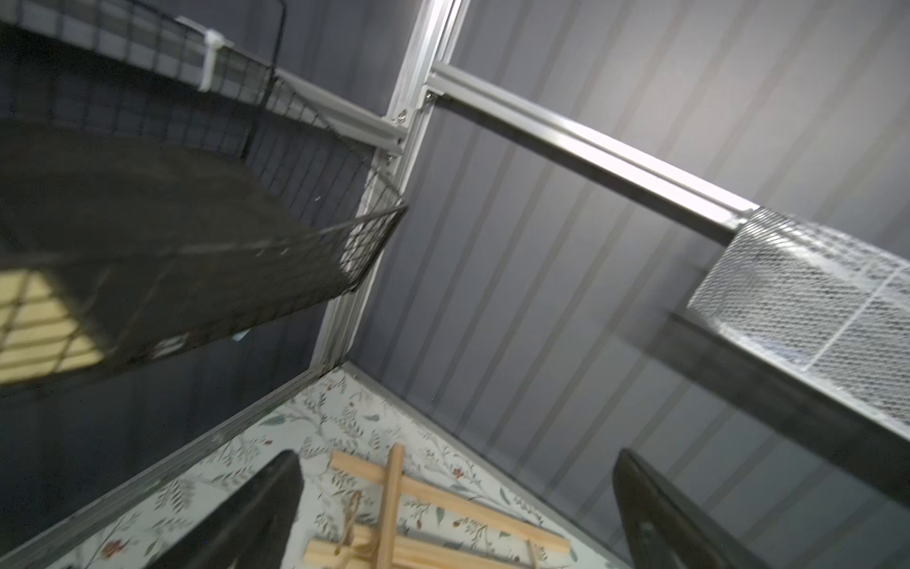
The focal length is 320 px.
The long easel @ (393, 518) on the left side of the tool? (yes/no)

yes

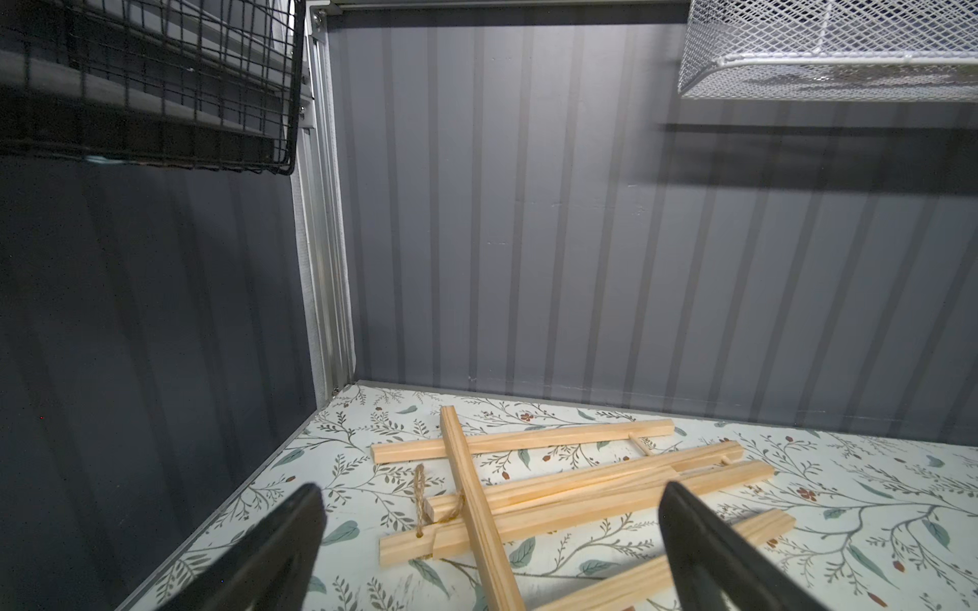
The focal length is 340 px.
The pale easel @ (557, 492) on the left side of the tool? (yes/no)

no

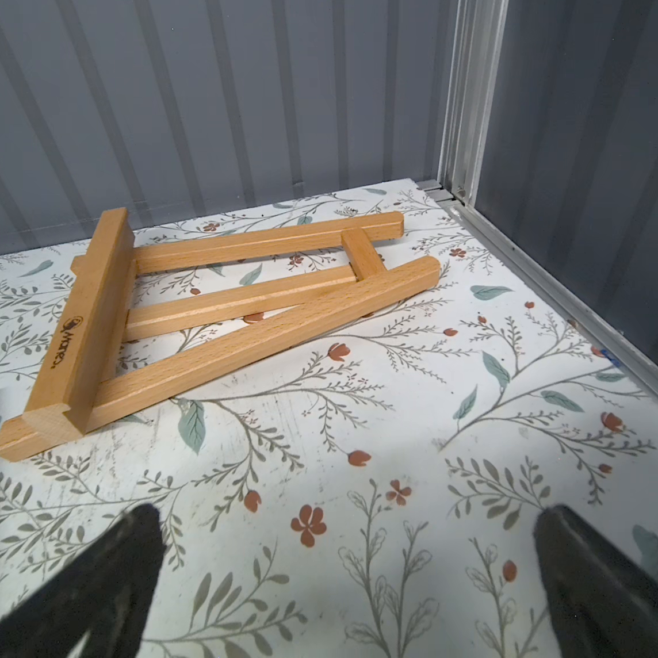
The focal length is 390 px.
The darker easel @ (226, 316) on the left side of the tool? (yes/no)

yes

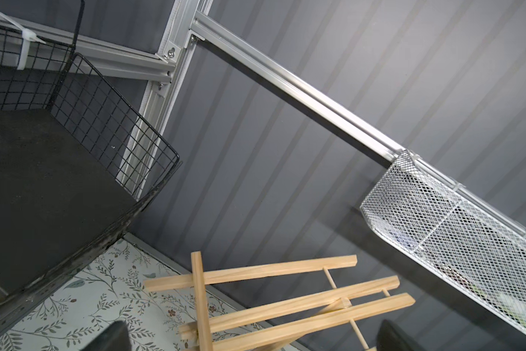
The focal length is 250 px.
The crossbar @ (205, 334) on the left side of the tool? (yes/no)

yes

